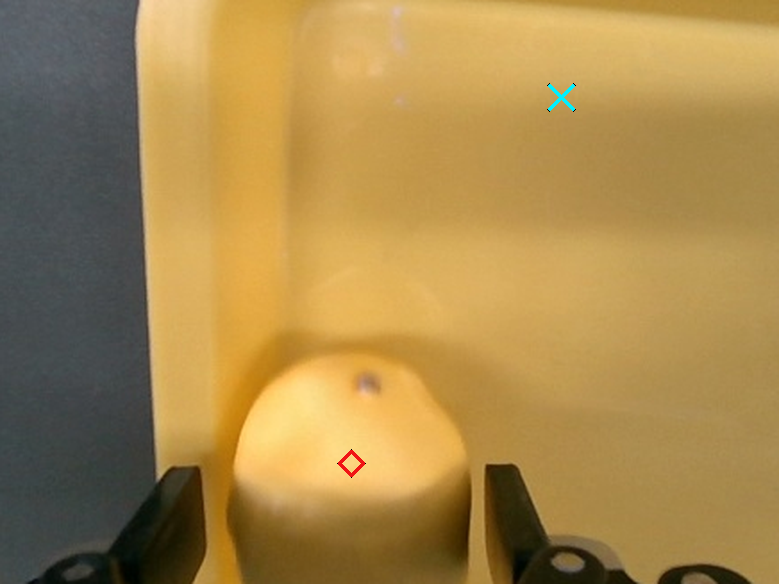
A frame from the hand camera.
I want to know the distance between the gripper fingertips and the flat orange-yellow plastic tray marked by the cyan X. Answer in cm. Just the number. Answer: 11.2
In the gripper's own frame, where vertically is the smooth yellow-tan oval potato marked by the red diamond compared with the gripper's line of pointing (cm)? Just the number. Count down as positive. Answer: -2.4
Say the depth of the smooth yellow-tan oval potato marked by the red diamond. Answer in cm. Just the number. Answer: 14.0
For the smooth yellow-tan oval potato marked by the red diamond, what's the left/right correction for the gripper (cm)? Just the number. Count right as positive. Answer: 0.3
